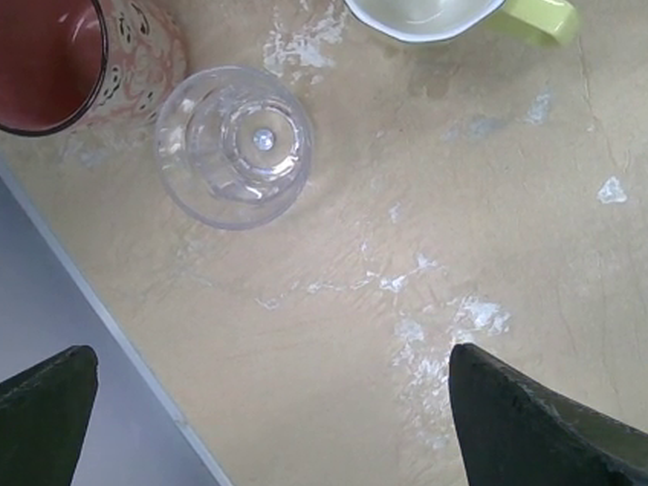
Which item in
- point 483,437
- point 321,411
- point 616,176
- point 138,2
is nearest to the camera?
point 483,437

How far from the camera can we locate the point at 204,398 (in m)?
0.441

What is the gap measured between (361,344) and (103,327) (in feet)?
0.671

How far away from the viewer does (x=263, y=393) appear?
0.434 metres

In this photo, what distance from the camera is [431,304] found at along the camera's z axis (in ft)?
1.325

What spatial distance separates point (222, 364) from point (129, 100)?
205 mm

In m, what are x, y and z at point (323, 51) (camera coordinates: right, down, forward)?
(-0.001, -0.120, 0.375)

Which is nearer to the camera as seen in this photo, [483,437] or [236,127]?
[483,437]

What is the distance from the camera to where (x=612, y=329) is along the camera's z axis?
39.3 centimetres

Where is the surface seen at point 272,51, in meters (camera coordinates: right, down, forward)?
(-0.033, -0.121, 0.379)

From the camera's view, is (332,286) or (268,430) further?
(268,430)

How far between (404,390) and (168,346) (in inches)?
6.87

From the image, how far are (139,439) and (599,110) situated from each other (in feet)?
1.278

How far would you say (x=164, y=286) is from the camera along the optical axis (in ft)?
1.392

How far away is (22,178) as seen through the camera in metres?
0.418

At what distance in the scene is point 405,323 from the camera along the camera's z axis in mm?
409

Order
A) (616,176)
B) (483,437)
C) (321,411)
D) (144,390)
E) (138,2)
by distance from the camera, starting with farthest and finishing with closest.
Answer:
(144,390)
(321,411)
(616,176)
(138,2)
(483,437)

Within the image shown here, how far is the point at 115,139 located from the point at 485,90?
24.5 cm

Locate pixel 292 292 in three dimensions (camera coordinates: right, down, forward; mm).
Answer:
(-22, 35, 414)

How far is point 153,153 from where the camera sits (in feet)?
1.320

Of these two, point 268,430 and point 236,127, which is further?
point 268,430

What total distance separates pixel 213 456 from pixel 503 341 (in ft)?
0.770

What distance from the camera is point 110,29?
0.902 ft
